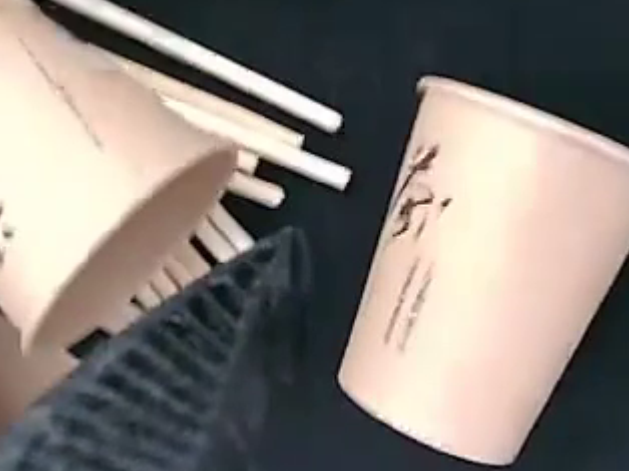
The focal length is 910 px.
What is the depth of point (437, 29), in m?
0.288
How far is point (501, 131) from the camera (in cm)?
21.9
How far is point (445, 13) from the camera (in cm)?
28.8
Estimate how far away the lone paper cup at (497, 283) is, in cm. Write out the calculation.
Real size ≈ 6.0 cm
Endpoints: (380, 231), (589, 324)
Size in pixels = √((589 − 380)² + (324 − 231)²) = 229 px
Depth = focal length × real size ÷ size in pixels = 910 × 6.0 ÷ 229 = 23.8 cm
